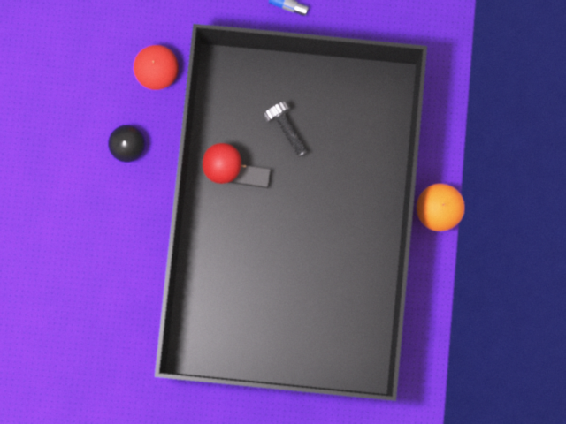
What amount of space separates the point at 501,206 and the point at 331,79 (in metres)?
0.997

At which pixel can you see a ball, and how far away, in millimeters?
(126, 143), 2184 millimeters

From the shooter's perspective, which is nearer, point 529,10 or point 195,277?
point 195,277

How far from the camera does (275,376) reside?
220.4 cm

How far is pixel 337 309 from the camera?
2216 mm

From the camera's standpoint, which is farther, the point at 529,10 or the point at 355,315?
the point at 529,10

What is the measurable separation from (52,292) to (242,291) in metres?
0.334

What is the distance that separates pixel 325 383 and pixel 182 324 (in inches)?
10.65

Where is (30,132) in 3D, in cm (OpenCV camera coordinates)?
(-45.0, -14.1, 225.3)

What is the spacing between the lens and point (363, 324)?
2213 mm

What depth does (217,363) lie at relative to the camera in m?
2.206

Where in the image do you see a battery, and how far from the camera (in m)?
(291, 6), 2.257 m

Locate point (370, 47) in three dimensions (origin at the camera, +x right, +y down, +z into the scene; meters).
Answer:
(0.151, -0.283, 2.169)

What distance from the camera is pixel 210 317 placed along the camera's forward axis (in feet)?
7.267

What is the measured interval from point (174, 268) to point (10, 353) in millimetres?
327

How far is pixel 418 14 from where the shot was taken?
7.468ft

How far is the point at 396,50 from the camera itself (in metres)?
2.176

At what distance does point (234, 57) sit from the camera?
226.5cm
